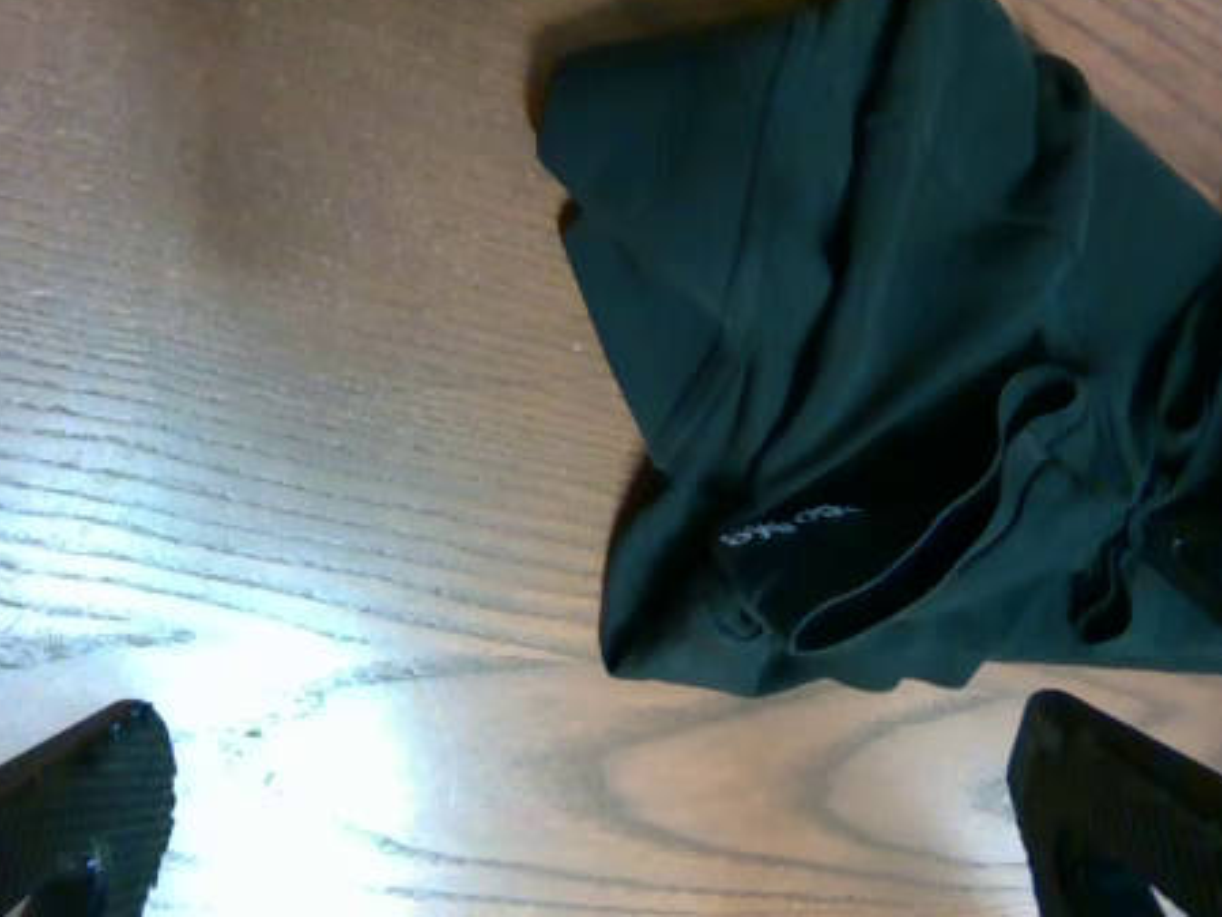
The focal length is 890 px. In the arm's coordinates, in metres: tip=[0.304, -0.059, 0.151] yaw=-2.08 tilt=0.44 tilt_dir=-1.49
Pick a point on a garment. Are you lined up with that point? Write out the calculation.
Garment: pixel (975, 360)
Spot straight below the gripper: (354, 427)
Gap right in the picture ≈ 0.198 m
Gap up in the picture ≈ 0.014 m
Picture right, in the arm's axes = (cos(yaw), sin(yaw)) = (cos(-2.08), sin(-2.08)) = (-0.487, -0.873)
Picture up, in the arm's axes = (-sin(yaw), cos(yaw)) = (0.873, -0.487)
Move = gap right × picture right + gap up × picture up = 0.198 × (-0.487, -0.873) + 0.014 × (0.873, -0.487) = (-0.084, -0.180) m
Goal = tip + move = (0.304, -0.059) + (-0.084, -0.180) = (0.220, -0.239) m
Distance to move = √((-0.084)² + (-0.180)²) = 0.199 m
Lined up (within 0.02 m)? 0.199 ≥ 0.02, so no
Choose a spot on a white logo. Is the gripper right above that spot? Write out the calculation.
White logo: pixel (763, 531)
Spot straight below the gripper: (354, 427)
Gap right in the picture ≈ 0.125 m
Gap up in the picture ≈ -0.039 m
Picture right, in the arm's axes = (cos(yaw), sin(yaw)) = (cos(-2.08), sin(-2.08)) = (-0.487, -0.873)
Picture up, in the arm's axes = (-sin(yaw), cos(yaw)) = (0.873, -0.487)
Move = gap right × picture right + gap up × picture up = 0.125 × (-0.487, -0.873) + (-0.039) × (0.873, -0.487) = (-0.095, -0.090) m
Goal = tip + move = (0.304, -0.059) + (-0.095, -0.090) = (0.209, -0.149) m
Distance to move = √((-0.095)² + (-0.090)²) = 0.131 m
Lined up (within 0.02 m)? 0.131 ≥ 0.02, so no
